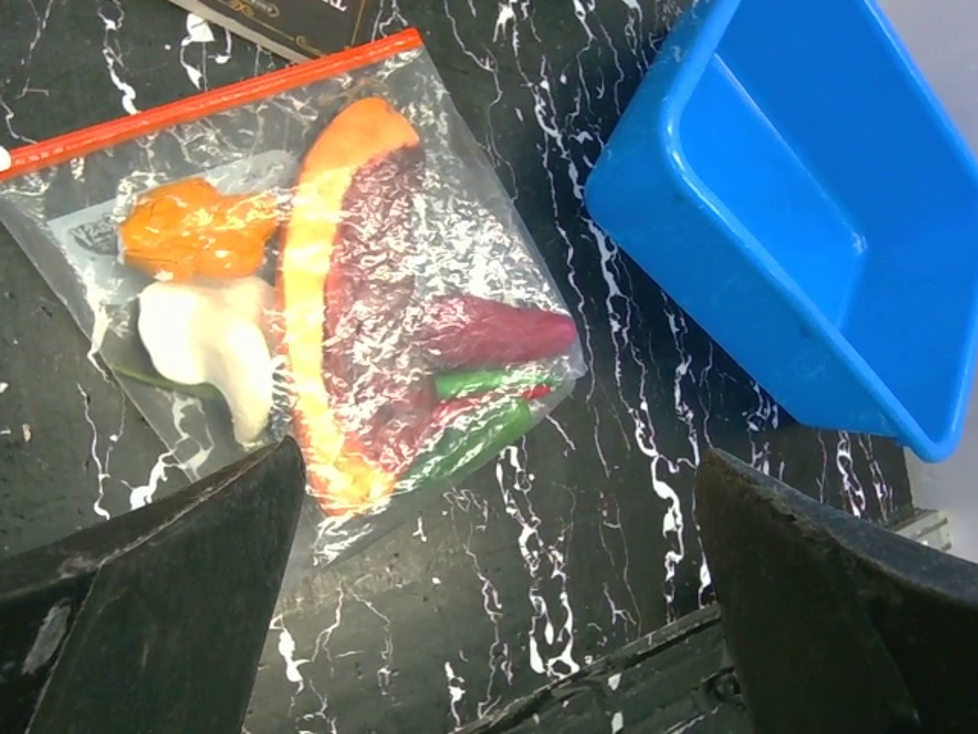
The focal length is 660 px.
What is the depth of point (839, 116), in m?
0.626
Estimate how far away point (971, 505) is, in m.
0.737
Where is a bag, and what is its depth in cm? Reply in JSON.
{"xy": [269, 233], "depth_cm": 35.7}
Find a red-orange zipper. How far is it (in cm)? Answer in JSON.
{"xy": [75, 144], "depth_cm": 33.6}
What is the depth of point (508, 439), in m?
0.405
